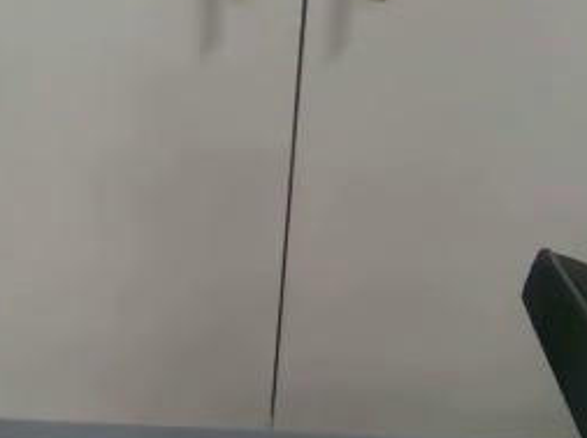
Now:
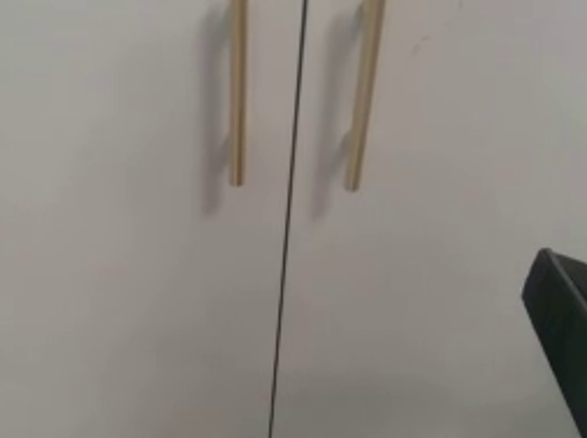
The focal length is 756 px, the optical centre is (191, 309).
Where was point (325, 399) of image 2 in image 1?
[341, 297]
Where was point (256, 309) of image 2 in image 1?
[261, 177]
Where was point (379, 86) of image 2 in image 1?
out of view
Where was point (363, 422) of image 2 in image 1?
[382, 327]
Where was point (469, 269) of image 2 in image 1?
[512, 120]
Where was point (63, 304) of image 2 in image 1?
[39, 175]
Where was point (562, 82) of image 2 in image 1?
out of view
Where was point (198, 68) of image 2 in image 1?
out of view
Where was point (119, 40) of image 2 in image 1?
out of view
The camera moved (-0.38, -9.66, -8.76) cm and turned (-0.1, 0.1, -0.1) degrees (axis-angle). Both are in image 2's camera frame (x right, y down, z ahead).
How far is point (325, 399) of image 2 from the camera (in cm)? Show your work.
Match in image 1: (341, 297)
Lens distortion: small
Corrected for the turn = (341, 297) rotated by (0.1, -0.1, 0.1) degrees = (340, 296)
Parallax in y = 296 - 399 = -103 px
Pixels from centre = 296 - 309 = -13 px
Depth = (focal length * move down - pixels from centre * move ahead) / parallax = (756 * (-9.66) - (-13) * (-8.76)) / (-103) = (-7302.96 - 113.88) / (-103) = -7416.84 / (-103) = 72.0 cm
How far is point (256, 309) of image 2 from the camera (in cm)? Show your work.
Match in image 1: (261, 177)
Lens distortion: small
Corrected for the turn = (261, 177) rotated by (0.1, -0.1, 0.1) degrees = (260, 176)
Parallax in y = 176 - 309 = -133 px
Pixels from centre = 176 - 309 = -133 px
Depth = (focal length * move down - pixels from centre * move ahead) / parallax = (756 * (-9.66) - (-133) * (-8.76)) / (-133) = (-7302.96 - 1165.08) / (-133) = -8468.04 / (-133) = 63.7 cm
